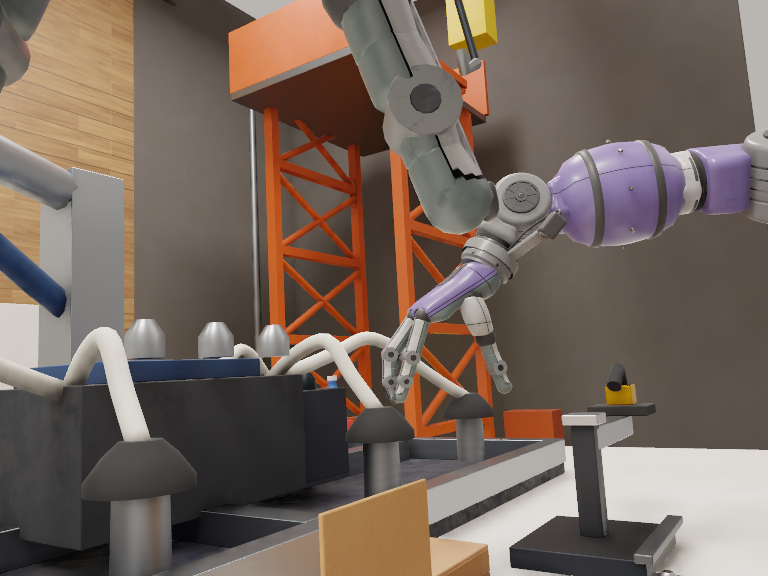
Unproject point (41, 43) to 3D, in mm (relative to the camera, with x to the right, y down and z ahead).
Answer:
(-2406, -1717, 4480)

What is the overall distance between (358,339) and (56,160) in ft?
13.385

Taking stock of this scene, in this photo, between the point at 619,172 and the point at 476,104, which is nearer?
the point at 619,172

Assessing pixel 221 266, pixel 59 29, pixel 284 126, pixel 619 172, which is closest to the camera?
pixel 619 172

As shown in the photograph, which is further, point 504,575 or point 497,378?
point 504,575

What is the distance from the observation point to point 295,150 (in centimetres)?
452.2

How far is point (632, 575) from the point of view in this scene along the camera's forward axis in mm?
704

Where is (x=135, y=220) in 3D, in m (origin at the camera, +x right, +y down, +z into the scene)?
(-1.930, -0.524, 4.954)

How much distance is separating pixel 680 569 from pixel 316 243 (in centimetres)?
572.3

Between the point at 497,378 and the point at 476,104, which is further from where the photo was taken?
the point at 476,104

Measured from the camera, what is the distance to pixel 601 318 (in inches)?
186.49

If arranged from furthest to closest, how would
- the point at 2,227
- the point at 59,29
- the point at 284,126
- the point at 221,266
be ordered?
1. the point at 284,126
2. the point at 221,266
3. the point at 59,29
4. the point at 2,227

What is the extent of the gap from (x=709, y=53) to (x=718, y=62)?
95 millimetres

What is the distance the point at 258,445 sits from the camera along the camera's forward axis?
38.85 inches

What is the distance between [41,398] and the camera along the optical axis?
80.6cm

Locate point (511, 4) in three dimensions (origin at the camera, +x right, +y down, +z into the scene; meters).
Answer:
(1.069, -2.376, 5.346)

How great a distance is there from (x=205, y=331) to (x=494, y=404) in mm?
4479

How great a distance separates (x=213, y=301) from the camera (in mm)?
5515

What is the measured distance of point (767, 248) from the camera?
4.183 meters

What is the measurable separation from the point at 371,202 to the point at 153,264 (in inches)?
80.50

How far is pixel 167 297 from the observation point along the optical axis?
5120 millimetres

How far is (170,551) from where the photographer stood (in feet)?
2.120

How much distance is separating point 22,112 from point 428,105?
4972mm
